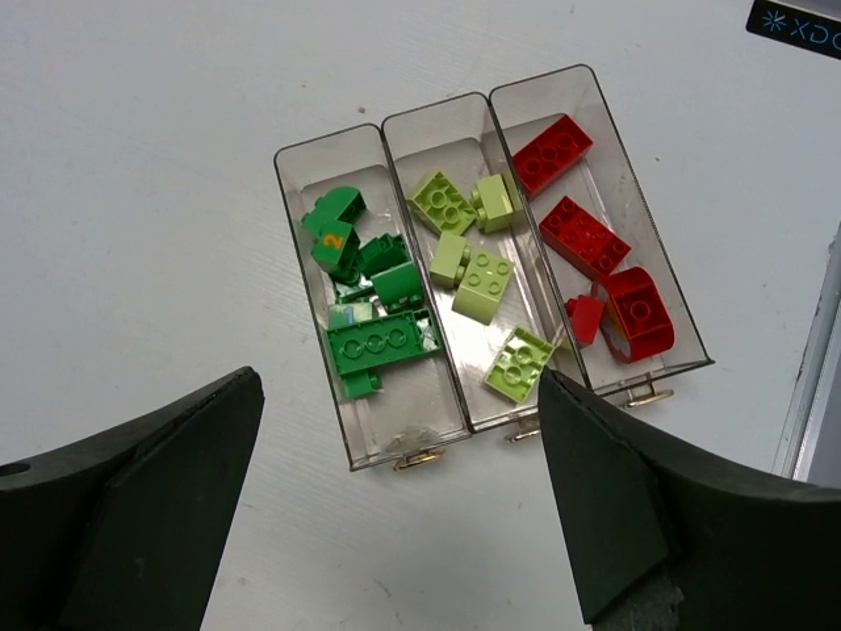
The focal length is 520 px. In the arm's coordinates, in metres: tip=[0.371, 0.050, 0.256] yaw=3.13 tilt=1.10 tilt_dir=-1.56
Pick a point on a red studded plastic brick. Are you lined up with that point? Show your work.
Red studded plastic brick: at (637, 327)
Going straight down, the gripper lands at: (425, 413)
Offset right in the picture ≈ 0.146 m
Offset up in the picture ≈ 0.057 m
Picture right, in the arm's axes = (cos(yaw), sin(yaw)) = (cos(3.13), sin(3.13)) = (-1.000, 0.012)
Picture up, in the arm's axes = (-sin(yaw), cos(yaw)) = (-0.012, -1.000)
Move = offset right · picture right + offset up · picture up = 0.146 · (-1.000, 0.012) + 0.057 · (-0.012, -1.000) = (-0.147, -0.055) m
Target = tip + move = (0.371, 0.050) + (-0.147, -0.055) = (0.224, -0.005) m
Distance to move = √((-0.147)² + (-0.055)²) = 0.157 m
Lined up (within 0.02 m)? 0.157 ≥ 0.02, so no
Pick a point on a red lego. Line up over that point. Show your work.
Red lego: at (561, 145)
Going straight down, the gripper lands at: (425, 413)
Offset right in the picture ≈ 0.107 m
Offset up in the picture ≈ 0.206 m
Picture right, in the arm's axes = (cos(yaw), sin(yaw)) = (cos(3.13), sin(3.13)) = (-1.000, 0.012)
Picture up, in the arm's axes = (-sin(yaw), cos(yaw)) = (-0.012, -1.000)
Move = offset right · picture right + offset up · picture up = 0.107 · (-1.000, 0.012) + 0.206 · (-0.012, -1.000) = (-0.109, -0.205) m
Target = tip + move = (0.371, 0.050) + (-0.109, -0.205) = (0.262, -0.155) m
Distance to move = √((-0.109)² + (-0.205)²) = 0.232 m
Lined up before the move (within 0.02 m)? 0.232 ≥ 0.02, so no
